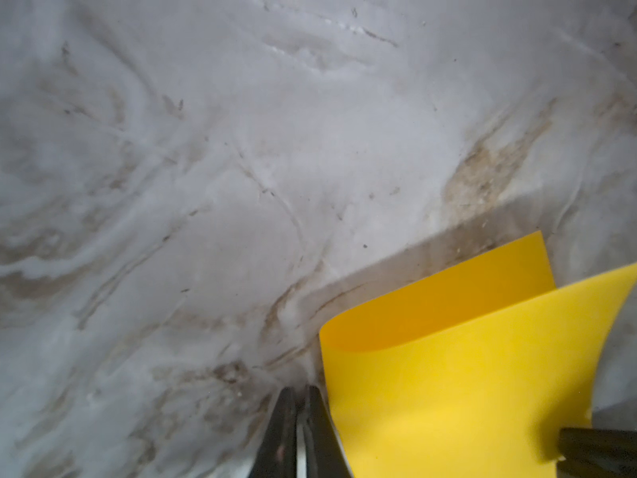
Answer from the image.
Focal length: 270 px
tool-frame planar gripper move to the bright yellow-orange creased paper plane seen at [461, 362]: 5.9cm to the right; 1.0cm up
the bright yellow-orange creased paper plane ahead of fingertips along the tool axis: 0.8cm
